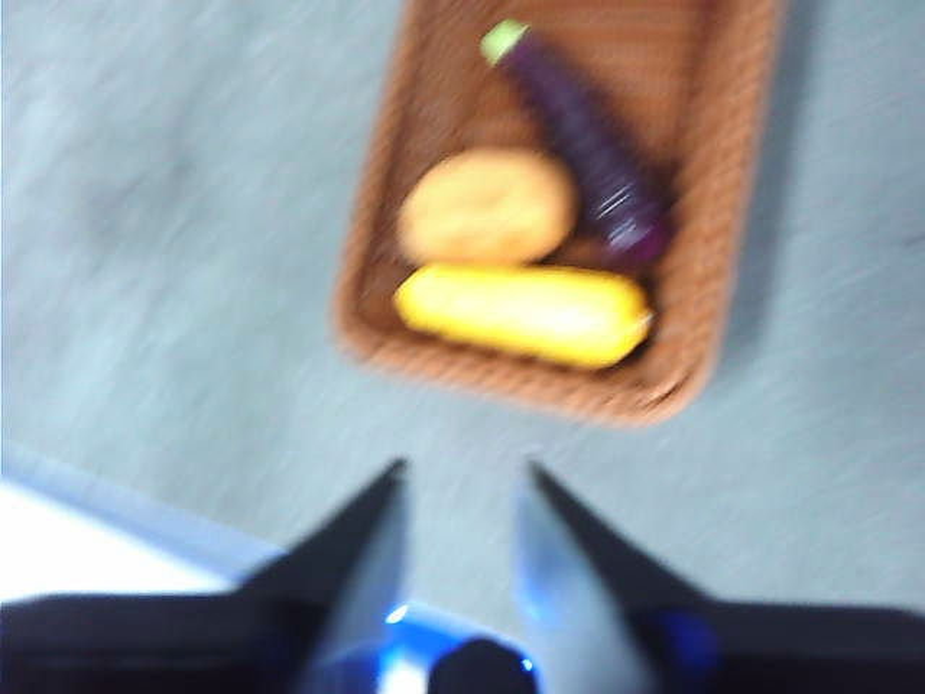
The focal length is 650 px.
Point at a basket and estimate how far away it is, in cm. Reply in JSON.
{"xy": [578, 391], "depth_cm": 29.6}
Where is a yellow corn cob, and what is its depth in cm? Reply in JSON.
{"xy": [523, 313], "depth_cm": 32.2}
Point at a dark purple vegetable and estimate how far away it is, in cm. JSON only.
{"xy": [591, 145], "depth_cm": 32.6}
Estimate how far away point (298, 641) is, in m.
0.063
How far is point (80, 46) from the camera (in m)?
0.559
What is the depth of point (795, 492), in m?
0.317
